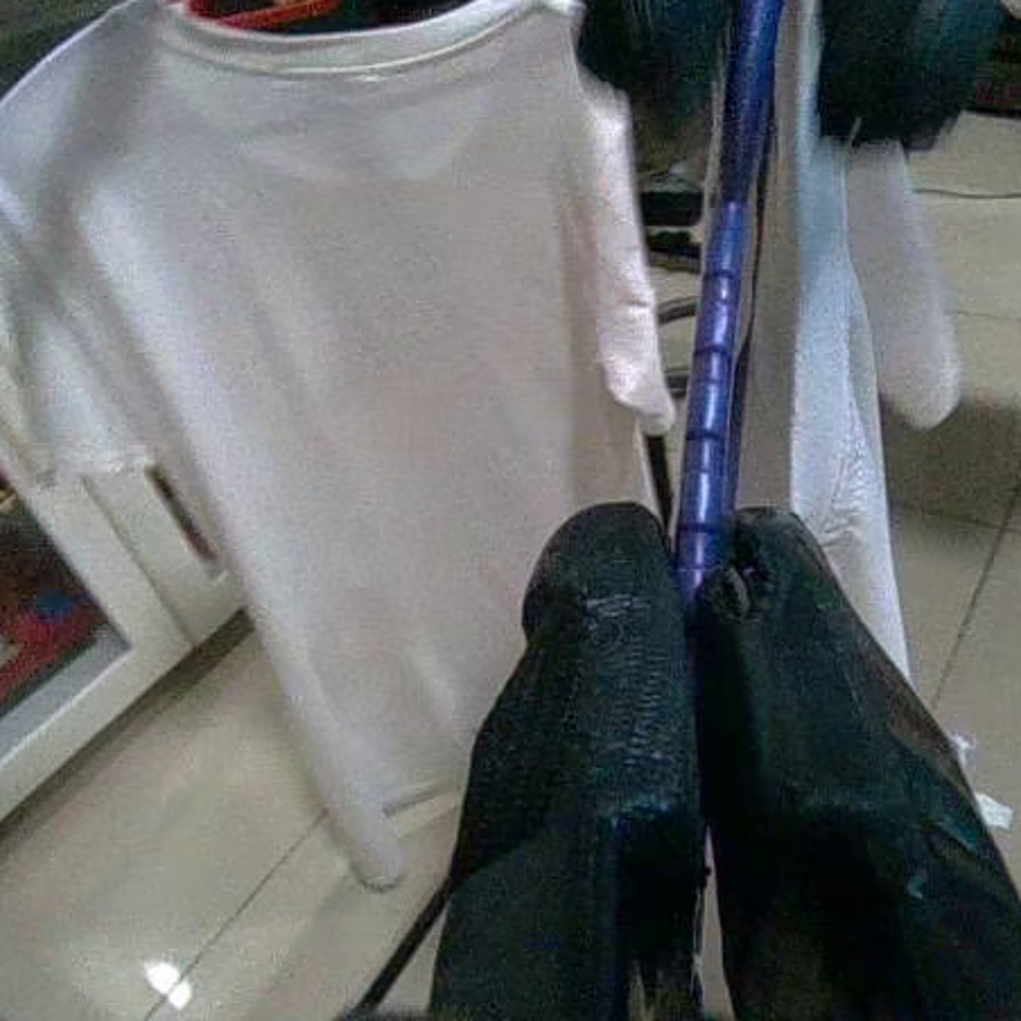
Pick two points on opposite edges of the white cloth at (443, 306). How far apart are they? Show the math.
Physical size ≈ 35.2 cm
Edge pixels: (184, 495), (630, 171)
Size in pixels = √((630 - 184)² + (495 - 171)²) = 551 px
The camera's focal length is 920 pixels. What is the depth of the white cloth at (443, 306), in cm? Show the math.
Depth = focal length · physical size / size in pixels = 920 · 35.2 / 551 = 58.8 cm
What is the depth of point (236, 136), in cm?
50.5
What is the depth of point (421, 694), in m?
0.786
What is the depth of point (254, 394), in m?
0.584
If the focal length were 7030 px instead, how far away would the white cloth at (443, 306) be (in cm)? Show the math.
Depth = focal length · physical size / size in pixels = 7030 · 35.2 / 551 = 449.1 cm
